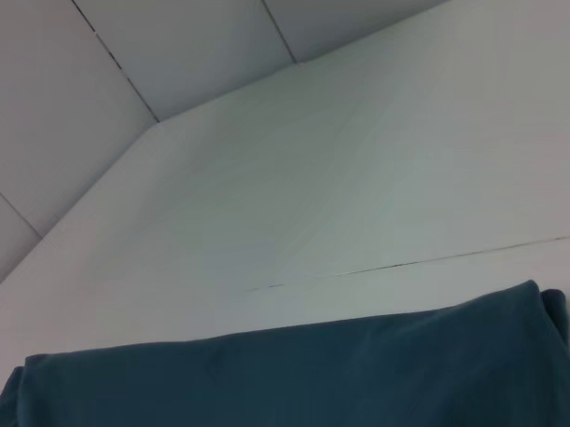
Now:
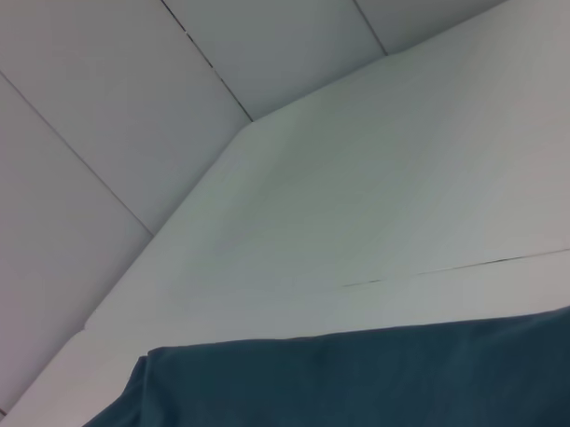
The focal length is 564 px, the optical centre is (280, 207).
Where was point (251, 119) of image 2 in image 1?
[157, 120]
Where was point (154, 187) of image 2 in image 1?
[45, 185]
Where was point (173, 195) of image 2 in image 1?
[66, 194]
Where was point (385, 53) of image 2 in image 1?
[295, 61]
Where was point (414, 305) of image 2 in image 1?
[319, 302]
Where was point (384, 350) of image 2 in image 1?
[288, 348]
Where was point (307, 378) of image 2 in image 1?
[204, 382]
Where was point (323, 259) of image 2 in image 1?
[227, 259]
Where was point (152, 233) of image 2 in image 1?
[40, 235]
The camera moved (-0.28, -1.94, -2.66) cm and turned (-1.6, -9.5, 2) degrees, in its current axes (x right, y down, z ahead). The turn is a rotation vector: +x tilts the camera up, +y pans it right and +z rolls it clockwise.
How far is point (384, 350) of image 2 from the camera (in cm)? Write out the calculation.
Match in image 1: (288, 348)
Lens distortion: small
Corrected for the turn = (288, 348) rotated by (1.6, 9.5, -2) degrees = (387, 332)
Shift in y = 332 − 350 = -18 px
Pixels from centre = 332 − 207 = 125 px
Depth = (focal length × move down − pixels from centre × move ahead) ÷ shift = (564 × (-1.94) − 125 × (-2.66)) ÷ (-18) = (-1094.16 − (-332.5)) ÷ (-18) = -761.66 ÷ (-18) = 42.3 cm
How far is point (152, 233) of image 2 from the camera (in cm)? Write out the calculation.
Match in image 1: (40, 235)
Lens distortion: small
Corrected for the turn = (40, 235) rotated by (1.6, 9.5, -2) degrees = (145, 224)
Shift in y = 224 − 233 = -9 px, too small to triangulate
Estimated depth ≈ 107.2 cm
